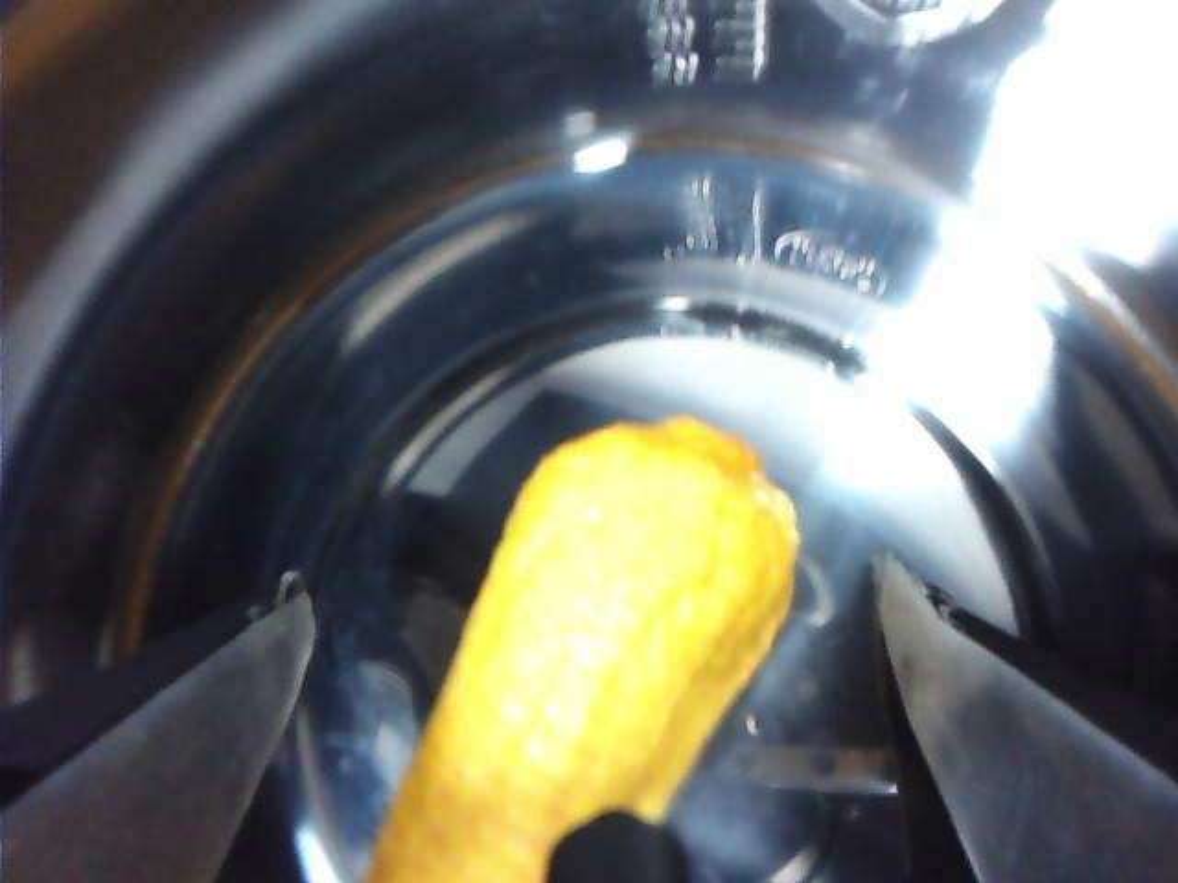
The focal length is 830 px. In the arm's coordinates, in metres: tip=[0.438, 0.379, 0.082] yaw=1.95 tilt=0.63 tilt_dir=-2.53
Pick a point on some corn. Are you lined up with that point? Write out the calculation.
Corn: pixel (610, 626)
Spot straight below the gripper: (603, 599)
Offset right in the picture ≈ 0.006 m
Offset up in the picture ≈ -0.004 m
Picture right, in the arm's axes = (cos(yaw), sin(yaw)) = (cos(1.95), sin(1.95)) = (-0.370, 0.929)
Picture up, in the arm's axes = (-sin(yaw), cos(yaw)) = (-0.929, -0.370)
Move = offset right × picture right + offset up × picture up = 0.006 × (-0.370, 0.929) + (-0.004) × (-0.929, -0.370) = (0.001, 0.007) m
Target = tip + move = (0.438, 0.379) + (0.001, 0.007) = (0.439, 0.386) m
Length of the move = √(0.001² + 0.007²) = 0.007 m
Lined up (within 0.02 m)? 0.007 < 0.02, so yes
